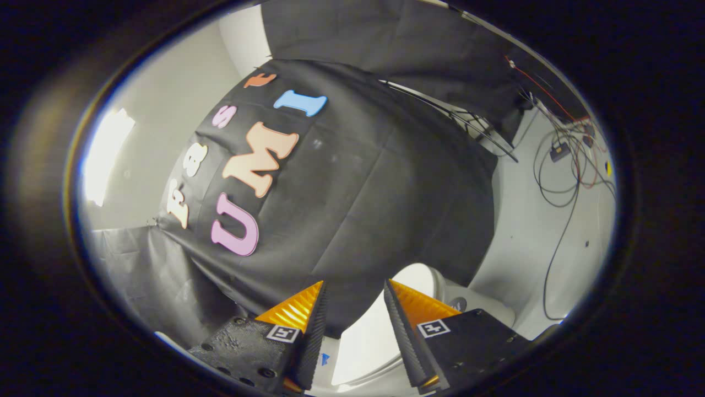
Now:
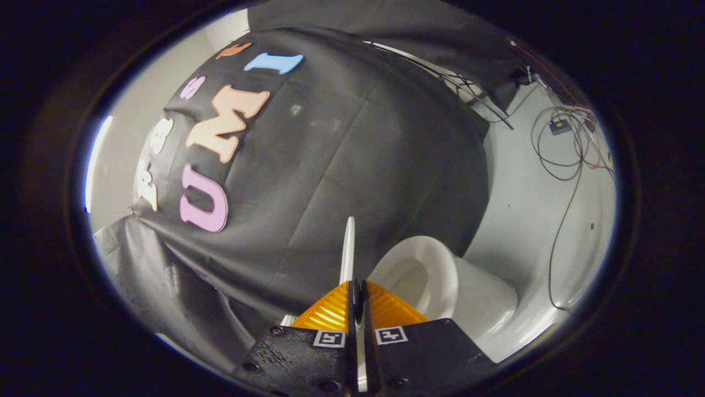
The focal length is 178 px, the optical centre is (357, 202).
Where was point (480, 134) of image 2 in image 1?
[488, 171]
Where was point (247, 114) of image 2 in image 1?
[279, 155]
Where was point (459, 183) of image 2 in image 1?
[465, 220]
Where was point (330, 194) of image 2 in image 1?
[351, 232]
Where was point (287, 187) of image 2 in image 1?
[315, 223]
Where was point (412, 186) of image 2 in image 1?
[422, 225]
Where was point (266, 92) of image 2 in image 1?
[296, 135]
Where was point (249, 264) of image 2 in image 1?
[272, 286]
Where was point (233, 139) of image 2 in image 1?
[268, 177]
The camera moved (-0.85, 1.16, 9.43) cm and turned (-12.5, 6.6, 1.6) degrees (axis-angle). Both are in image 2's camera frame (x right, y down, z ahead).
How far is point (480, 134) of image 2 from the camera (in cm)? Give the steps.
Same point in image 1: (488, 171)
Lens distortion: too large to triangulate
Estimated depth ≈ 62.3 cm
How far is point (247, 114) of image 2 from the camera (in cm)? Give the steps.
Same point in image 1: (279, 155)
Lens distortion: too large to triangulate
Estimated depth ≈ 48.8 cm
